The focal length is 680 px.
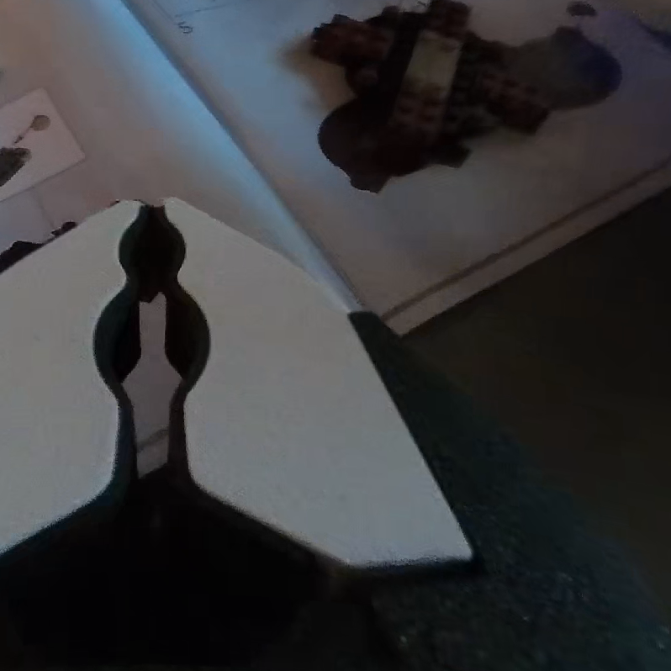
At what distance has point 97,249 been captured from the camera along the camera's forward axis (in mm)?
103

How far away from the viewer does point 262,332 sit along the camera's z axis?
0.094m

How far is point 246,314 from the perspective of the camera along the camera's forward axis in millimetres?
96

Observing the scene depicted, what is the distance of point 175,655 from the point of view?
0.497 ft

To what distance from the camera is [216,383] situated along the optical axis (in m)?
0.085

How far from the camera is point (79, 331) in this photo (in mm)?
87

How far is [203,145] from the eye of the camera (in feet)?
0.696

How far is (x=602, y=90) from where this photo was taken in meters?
0.291

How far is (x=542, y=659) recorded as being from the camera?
6.7 cm
